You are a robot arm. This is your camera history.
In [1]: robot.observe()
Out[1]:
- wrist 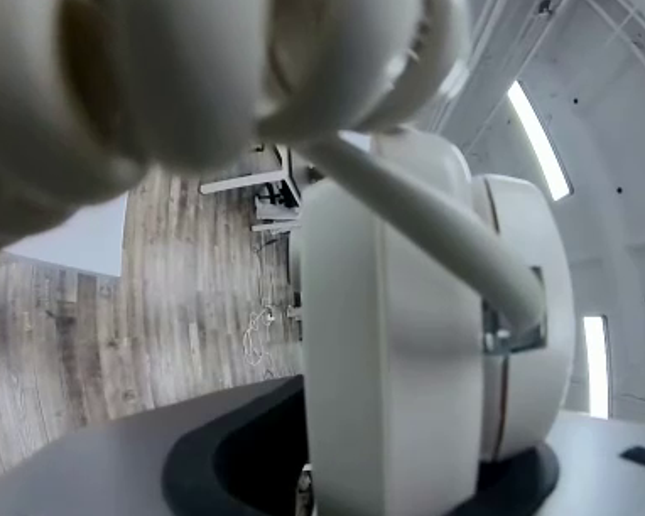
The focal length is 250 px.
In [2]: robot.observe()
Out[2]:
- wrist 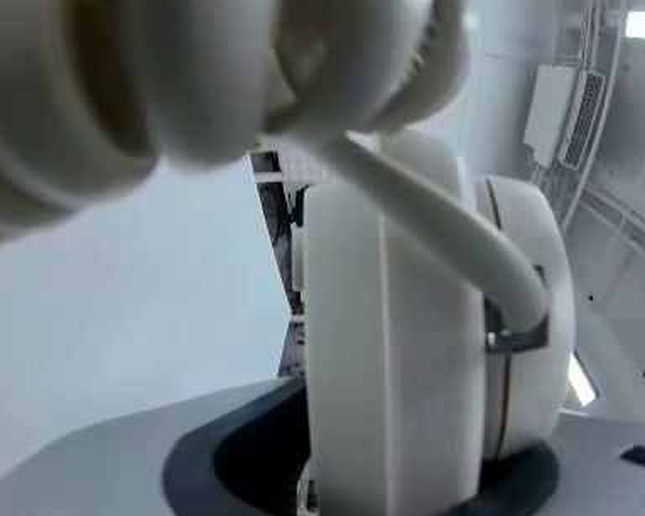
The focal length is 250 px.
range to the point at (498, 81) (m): 1.93
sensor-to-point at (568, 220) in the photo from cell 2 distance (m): 1.71
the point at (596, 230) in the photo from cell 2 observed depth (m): 1.83
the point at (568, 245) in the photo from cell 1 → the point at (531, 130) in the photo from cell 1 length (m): 1.62
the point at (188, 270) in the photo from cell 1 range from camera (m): 1.73
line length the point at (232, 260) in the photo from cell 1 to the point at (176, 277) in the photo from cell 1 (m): 0.79
